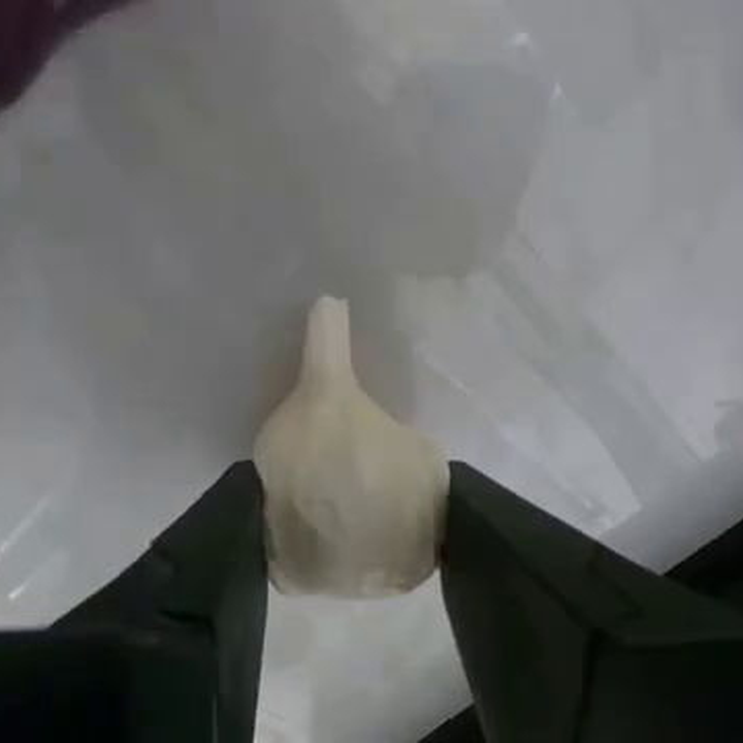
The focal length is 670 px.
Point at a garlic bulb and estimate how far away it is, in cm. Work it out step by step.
Location: (351, 467)
Opposite edges: (328, 297), (369, 598)
Apparent span = sqrt((369 - 328)^2 + (598 - 297)^2) = 304 px
Real span ≈ 4.5 cm
Distance from the camera = focal length * real span / apparent span = 670 * 4.5 / 304 = 9.9 cm
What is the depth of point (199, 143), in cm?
8.7
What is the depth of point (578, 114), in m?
0.092
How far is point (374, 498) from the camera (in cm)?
9.5
